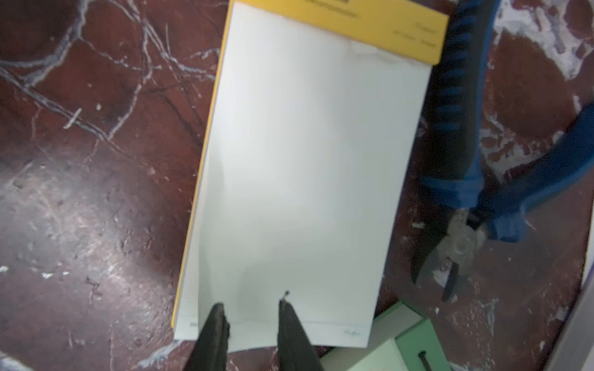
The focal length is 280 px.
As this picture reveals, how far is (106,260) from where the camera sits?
0.349ft

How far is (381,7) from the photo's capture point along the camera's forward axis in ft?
0.380

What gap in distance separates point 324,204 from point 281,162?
0.027 m

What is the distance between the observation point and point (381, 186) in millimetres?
135

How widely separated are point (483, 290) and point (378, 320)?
7.5 cm

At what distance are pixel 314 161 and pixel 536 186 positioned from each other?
0.408ft

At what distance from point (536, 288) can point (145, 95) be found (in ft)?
0.832

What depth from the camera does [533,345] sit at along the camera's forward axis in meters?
0.220

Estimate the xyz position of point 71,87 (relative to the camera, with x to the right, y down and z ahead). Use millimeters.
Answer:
(-85, -34, 89)

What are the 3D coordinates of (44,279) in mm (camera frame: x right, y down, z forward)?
(-101, 36, 99)

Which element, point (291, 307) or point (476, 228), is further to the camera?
point (476, 228)

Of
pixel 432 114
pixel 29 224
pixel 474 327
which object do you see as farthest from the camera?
pixel 474 327

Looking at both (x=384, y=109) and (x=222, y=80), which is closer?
(x=222, y=80)

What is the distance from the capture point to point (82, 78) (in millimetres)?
90

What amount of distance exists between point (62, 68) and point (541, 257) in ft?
0.908

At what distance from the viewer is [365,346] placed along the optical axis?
0.496ft

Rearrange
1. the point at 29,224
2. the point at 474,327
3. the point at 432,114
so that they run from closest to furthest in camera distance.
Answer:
1. the point at 29,224
2. the point at 432,114
3. the point at 474,327

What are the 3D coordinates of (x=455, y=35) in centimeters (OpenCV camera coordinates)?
(7.4, -6.8, 14.1)

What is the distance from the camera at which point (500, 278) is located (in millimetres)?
197

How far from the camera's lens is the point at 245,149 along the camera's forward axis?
0.350ft

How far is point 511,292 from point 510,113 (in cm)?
10.3

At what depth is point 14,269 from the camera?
0.094 m

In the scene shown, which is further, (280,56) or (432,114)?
(432,114)
